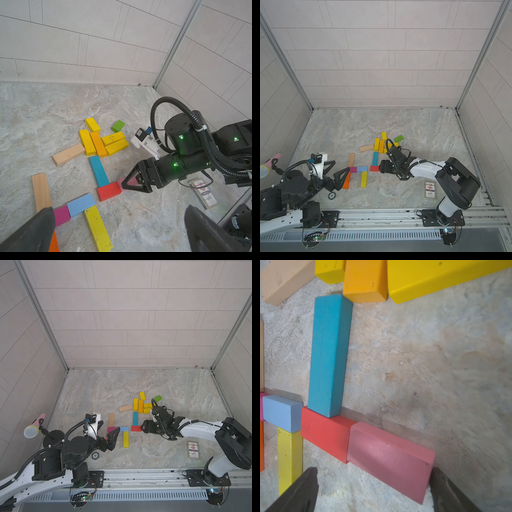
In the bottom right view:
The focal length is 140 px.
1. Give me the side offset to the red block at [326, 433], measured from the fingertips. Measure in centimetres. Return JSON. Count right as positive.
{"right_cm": -4.0}
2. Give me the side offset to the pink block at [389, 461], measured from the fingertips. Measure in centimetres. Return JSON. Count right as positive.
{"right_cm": 1.1}
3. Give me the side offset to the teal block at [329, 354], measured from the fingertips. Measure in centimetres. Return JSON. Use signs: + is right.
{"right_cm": -3.5}
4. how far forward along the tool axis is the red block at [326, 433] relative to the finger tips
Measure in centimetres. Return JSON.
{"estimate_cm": 3.4}
